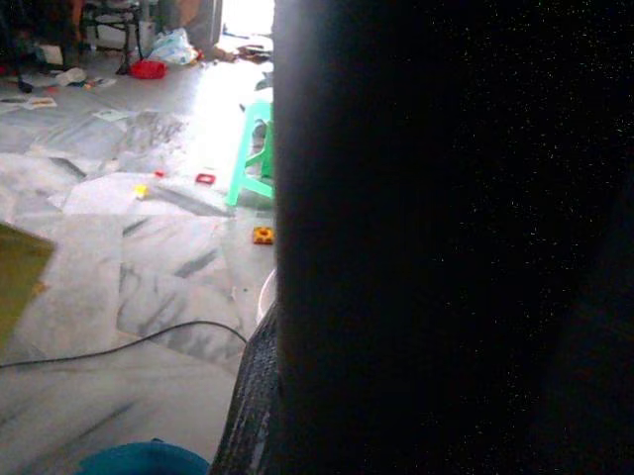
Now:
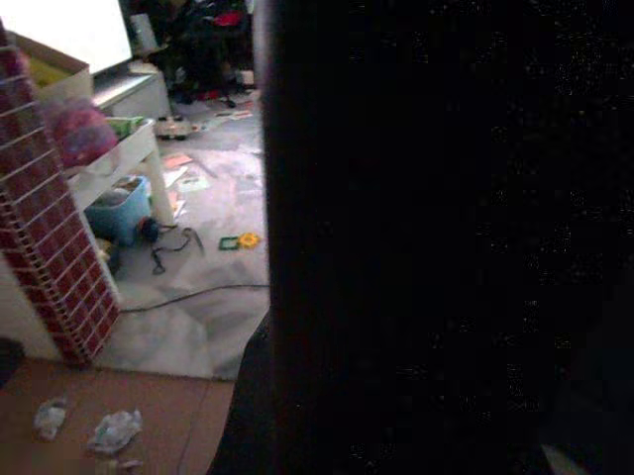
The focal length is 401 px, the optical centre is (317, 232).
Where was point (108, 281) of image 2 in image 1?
out of view
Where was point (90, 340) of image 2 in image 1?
out of view
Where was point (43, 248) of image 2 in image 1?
out of view
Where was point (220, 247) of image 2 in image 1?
out of view
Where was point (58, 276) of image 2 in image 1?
out of view
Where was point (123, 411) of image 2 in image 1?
out of view
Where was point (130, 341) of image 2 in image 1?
out of view
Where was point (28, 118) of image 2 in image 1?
out of view
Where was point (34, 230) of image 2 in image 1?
out of view
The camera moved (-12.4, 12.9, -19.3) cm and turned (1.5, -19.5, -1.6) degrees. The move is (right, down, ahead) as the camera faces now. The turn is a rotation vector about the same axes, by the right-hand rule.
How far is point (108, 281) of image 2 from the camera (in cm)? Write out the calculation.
Same point in image 1: out of view, so can't triangulate
Depth ~ 102.3 cm
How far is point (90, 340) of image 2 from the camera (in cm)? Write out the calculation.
Same point in image 1: out of view, so can't triangulate
Depth ~ 95.1 cm
